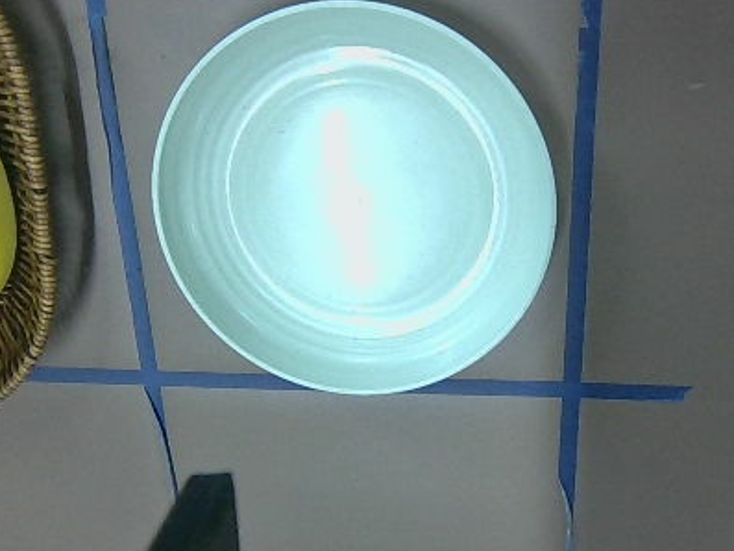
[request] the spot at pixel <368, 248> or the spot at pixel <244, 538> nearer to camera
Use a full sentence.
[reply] Between the spot at pixel <368, 248> and the spot at pixel <244, 538>, the one more in the foreground is the spot at pixel <368, 248>.
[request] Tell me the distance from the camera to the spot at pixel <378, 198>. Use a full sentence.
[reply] As far as I can tell, the spot at pixel <378, 198> is 17.0 inches from the camera.
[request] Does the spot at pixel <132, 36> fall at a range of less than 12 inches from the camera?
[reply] Nope.
